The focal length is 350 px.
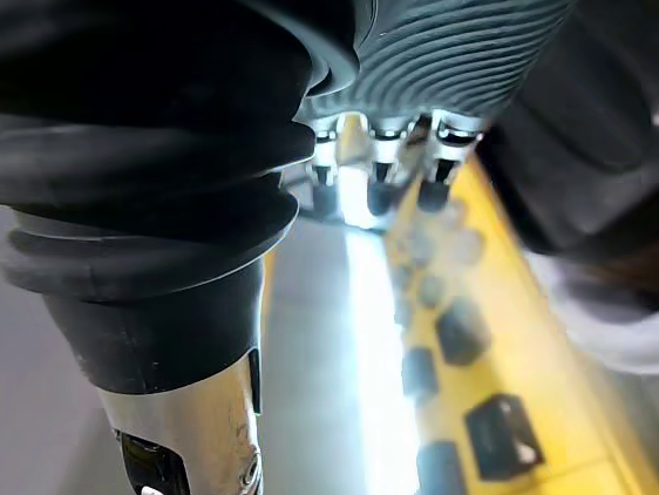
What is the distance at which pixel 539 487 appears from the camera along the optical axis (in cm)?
51.3

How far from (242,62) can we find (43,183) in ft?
0.103

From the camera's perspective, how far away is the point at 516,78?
0.088m

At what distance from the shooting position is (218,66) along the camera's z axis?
1.89 inches

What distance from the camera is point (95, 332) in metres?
0.064

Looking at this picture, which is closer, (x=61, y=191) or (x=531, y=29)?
(x=61, y=191)

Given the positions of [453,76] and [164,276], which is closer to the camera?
[164,276]

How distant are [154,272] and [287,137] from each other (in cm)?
3.1

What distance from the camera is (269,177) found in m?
0.069

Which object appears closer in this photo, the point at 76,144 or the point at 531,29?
the point at 76,144

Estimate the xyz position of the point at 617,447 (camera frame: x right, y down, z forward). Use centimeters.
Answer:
(36.8, 25.6, 44.3)

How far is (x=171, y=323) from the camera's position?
65 mm

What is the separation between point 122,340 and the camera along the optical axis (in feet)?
0.211

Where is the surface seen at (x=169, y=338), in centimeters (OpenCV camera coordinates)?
(-3.0, 1.7, 6.6)

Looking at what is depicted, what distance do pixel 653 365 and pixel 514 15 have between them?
0.682 feet

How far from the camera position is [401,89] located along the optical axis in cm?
8.9
